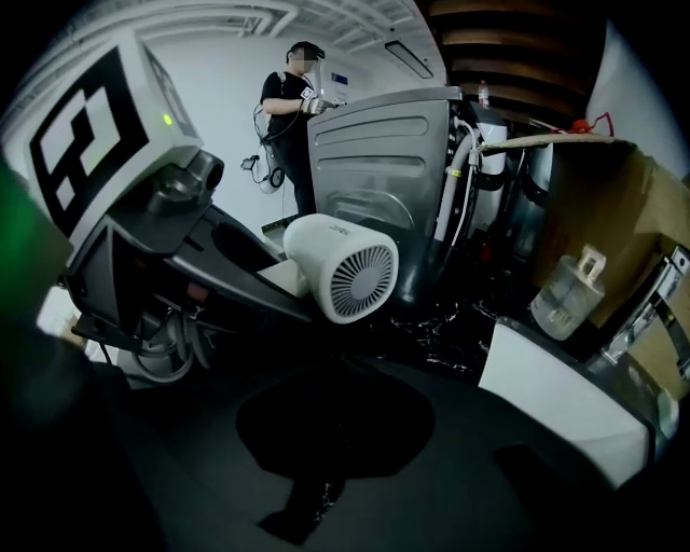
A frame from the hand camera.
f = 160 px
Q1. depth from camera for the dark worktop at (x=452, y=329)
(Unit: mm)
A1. 134 mm

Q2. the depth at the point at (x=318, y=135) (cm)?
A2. 47.8 cm

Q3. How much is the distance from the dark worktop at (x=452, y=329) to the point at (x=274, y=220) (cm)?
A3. 199.3 cm

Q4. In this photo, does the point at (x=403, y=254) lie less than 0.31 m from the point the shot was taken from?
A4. yes

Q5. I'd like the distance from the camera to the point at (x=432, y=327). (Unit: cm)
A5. 13.9 cm

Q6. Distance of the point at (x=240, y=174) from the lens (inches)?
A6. 51.7 in

